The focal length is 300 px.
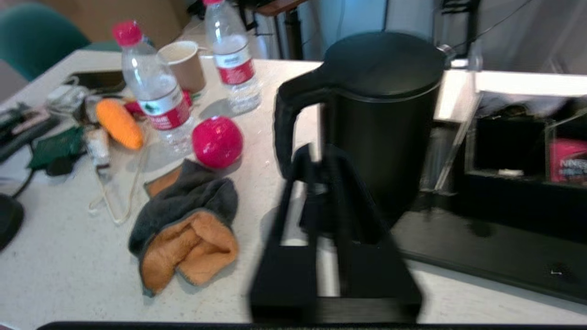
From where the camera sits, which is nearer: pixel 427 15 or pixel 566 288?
pixel 566 288

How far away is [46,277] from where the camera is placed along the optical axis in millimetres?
384

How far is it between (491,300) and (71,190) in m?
0.61

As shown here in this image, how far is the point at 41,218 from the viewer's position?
0.45 m

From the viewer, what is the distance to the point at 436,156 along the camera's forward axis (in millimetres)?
420

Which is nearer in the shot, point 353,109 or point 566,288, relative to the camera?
point 353,109

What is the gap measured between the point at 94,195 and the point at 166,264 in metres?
0.20

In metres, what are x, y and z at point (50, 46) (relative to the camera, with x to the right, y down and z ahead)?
(-1.071, -0.541, 1.289)

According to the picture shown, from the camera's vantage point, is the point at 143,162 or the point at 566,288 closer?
the point at 566,288

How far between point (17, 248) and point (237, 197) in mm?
320

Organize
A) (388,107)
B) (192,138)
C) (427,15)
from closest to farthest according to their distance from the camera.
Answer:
(388,107)
(192,138)
(427,15)

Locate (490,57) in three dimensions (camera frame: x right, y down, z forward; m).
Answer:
(1.011, -0.583, 1.525)

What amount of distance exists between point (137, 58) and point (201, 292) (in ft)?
1.02

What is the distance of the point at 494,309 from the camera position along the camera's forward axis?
322 millimetres

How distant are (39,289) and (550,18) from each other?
5.879 feet

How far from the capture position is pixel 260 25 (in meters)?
1.17

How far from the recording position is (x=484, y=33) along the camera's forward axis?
1.45 meters

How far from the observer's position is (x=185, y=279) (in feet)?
1.22

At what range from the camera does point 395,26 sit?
5.533ft

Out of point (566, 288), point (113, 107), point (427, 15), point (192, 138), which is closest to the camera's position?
point (566, 288)

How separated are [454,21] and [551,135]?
45.38 inches

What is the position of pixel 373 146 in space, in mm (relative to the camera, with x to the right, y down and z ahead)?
(79, -23, 302)

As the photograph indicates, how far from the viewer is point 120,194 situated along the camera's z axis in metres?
0.46
